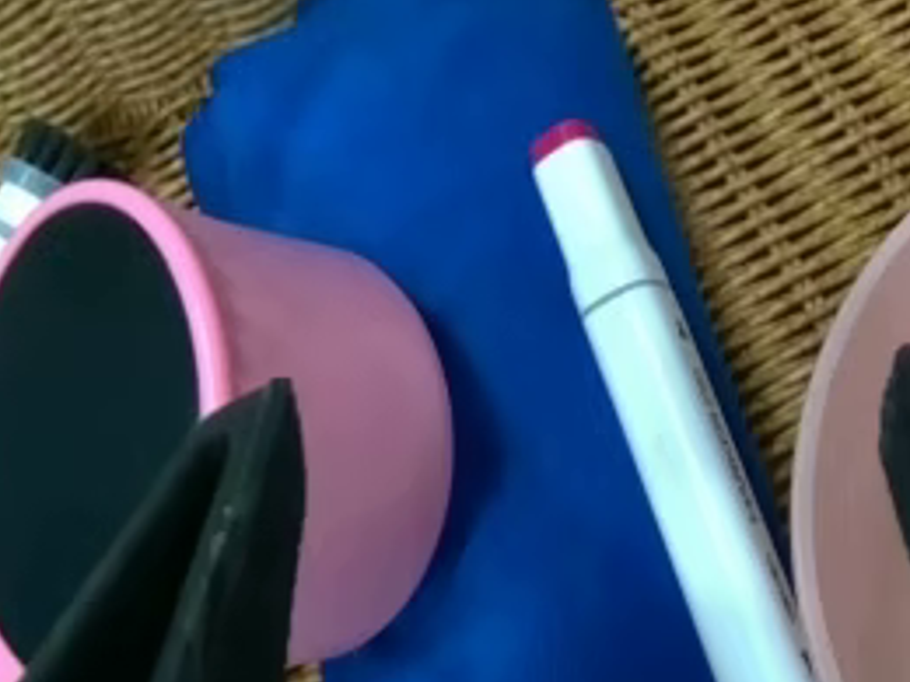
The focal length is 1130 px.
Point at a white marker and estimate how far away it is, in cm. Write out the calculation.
Pixel: (635, 323)
Edge pixels: (674, 561), (766, 527)
Span in pixels = √((766 − 674)² + (561 − 527)²) = 98 px
Actual span ≈ 1.7 cm
Depth = focal length × actual span / span in pixels = 1130 × 1.7 / 98 = 19.6 cm
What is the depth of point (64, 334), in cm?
19.3
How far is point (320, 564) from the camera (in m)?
0.181
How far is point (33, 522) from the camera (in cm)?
19.5
